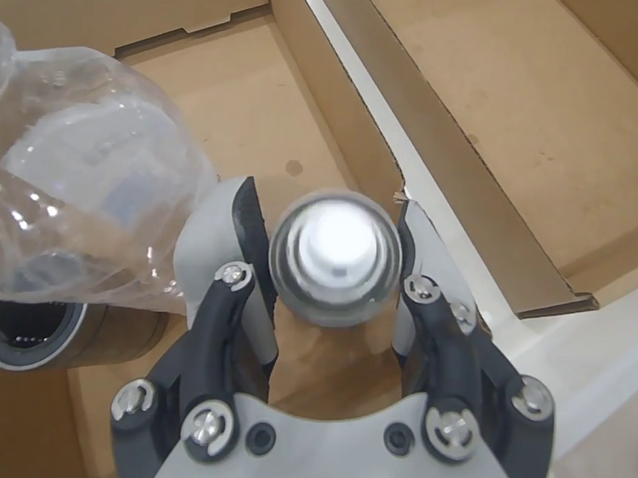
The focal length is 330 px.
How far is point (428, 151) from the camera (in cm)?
21.0
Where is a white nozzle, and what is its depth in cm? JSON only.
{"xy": [334, 257], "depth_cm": 9.7}
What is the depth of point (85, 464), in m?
0.161
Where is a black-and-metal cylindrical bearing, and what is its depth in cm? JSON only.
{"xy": [30, 319], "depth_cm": 13.3}
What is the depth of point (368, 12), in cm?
20.1
